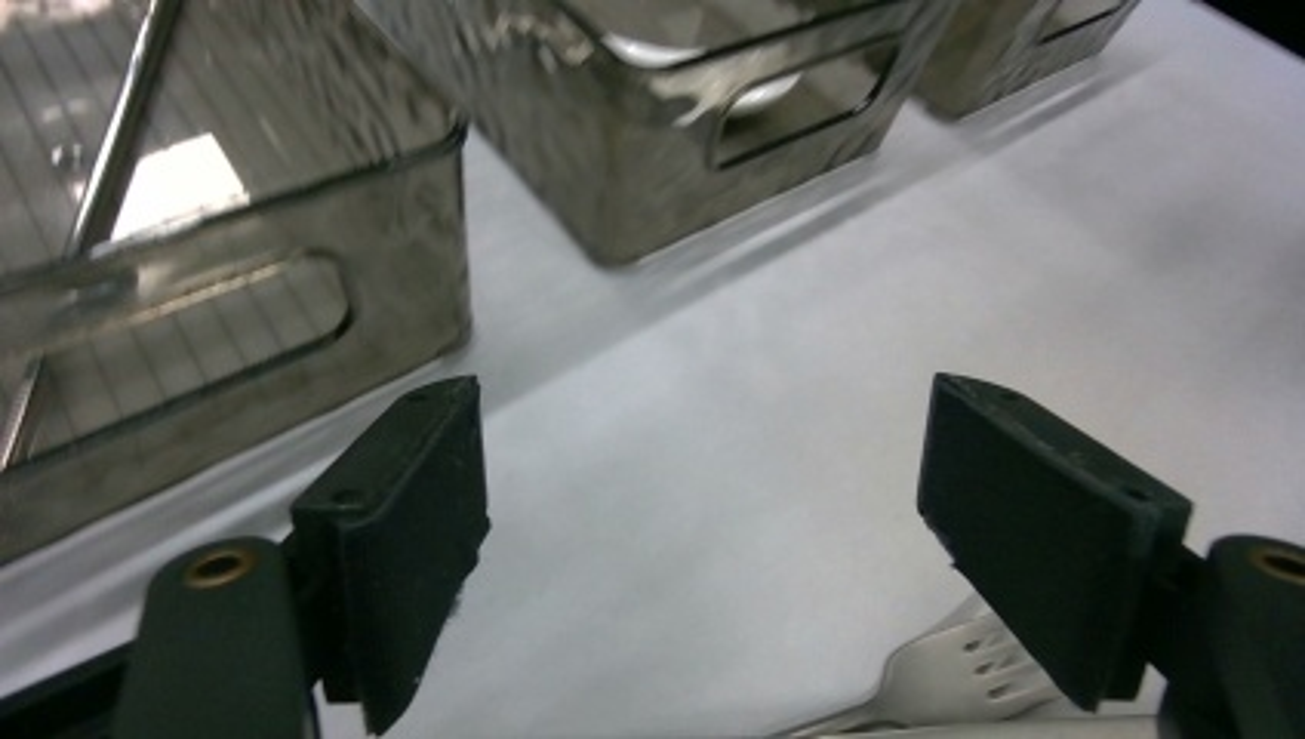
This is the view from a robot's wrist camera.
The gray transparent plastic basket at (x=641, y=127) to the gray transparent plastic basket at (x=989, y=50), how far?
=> roughly 19.0 cm
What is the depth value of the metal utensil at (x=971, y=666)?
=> I'd say 17.4 cm.
